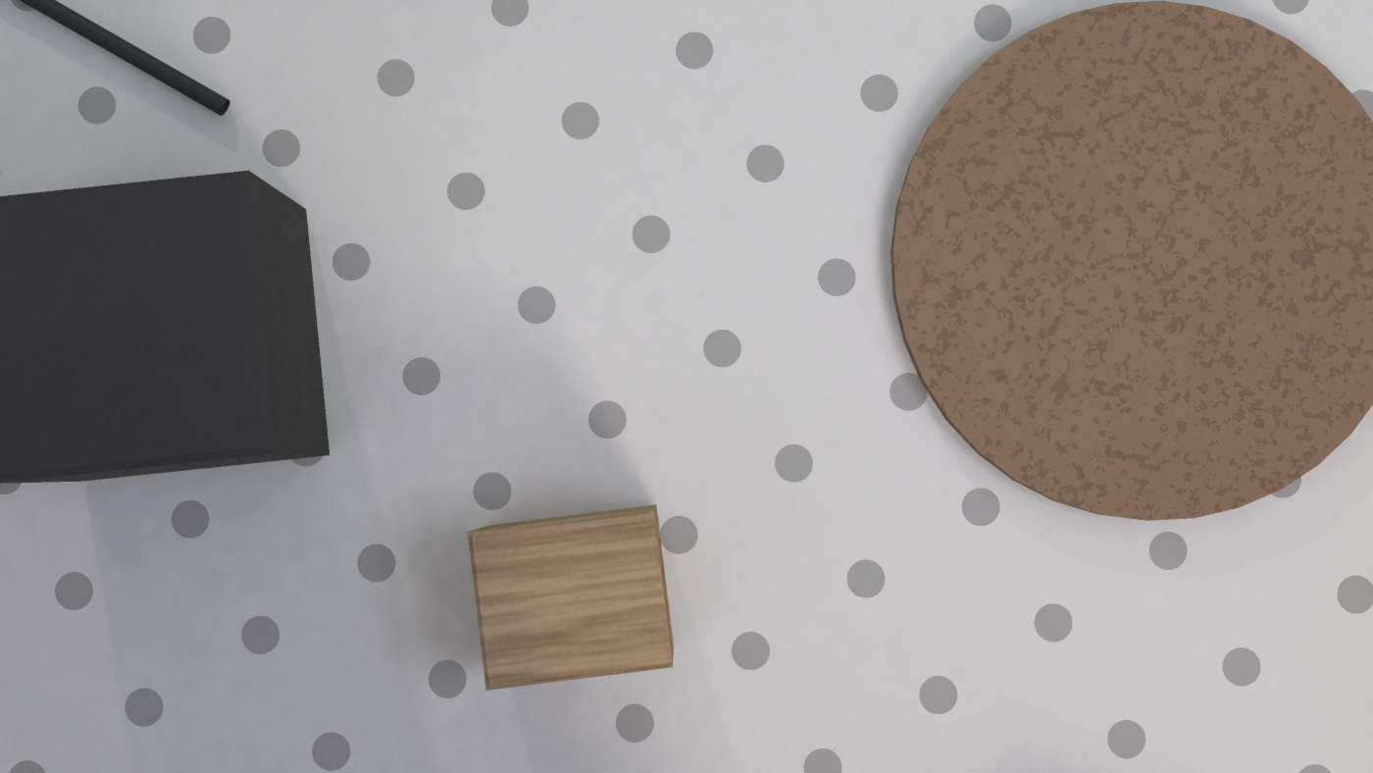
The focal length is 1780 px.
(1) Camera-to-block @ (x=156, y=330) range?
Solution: About 10.2 inches
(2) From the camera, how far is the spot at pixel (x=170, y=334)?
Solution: About 10.2 inches
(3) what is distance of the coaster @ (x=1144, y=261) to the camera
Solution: About 11.6 inches
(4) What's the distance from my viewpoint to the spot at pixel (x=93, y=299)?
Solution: About 10.2 inches
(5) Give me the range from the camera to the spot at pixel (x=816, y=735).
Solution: About 11.7 inches
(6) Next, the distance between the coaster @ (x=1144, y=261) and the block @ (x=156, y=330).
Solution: About 6.2 inches
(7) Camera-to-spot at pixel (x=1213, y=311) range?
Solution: About 11.6 inches
